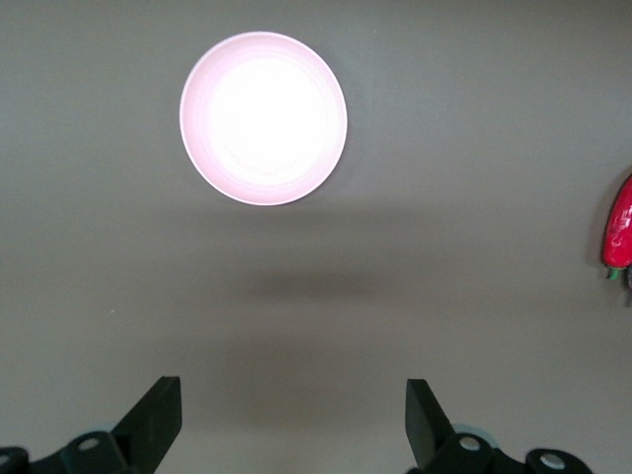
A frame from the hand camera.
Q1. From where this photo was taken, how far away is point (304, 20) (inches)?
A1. 17.6 in

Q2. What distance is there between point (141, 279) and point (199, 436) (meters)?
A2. 0.261 m

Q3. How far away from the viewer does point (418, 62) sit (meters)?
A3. 0.460 m

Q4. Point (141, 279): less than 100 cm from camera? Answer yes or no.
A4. yes

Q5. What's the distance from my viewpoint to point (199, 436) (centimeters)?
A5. 58.2 cm

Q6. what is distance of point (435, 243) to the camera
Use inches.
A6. 20.2 in

